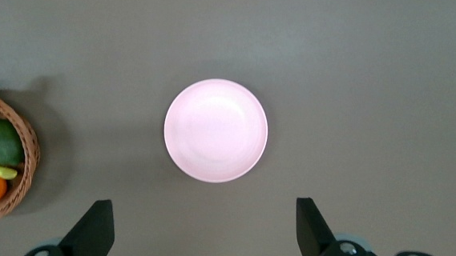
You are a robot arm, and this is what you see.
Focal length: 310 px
The straight-line distance between the gripper tips and the pink plate at (x=215, y=130) is 442 millimetres.
